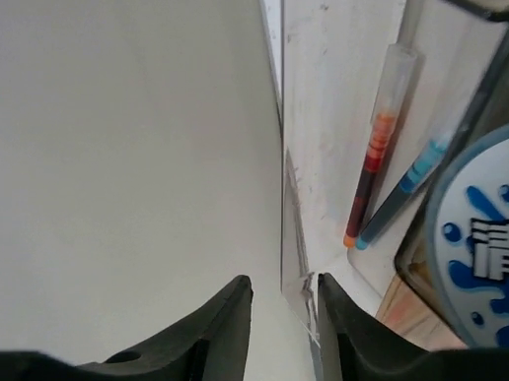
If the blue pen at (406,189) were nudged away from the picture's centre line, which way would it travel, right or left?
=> Right
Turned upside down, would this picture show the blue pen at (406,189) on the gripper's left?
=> Yes
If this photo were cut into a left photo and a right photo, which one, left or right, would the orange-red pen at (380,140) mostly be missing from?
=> Left
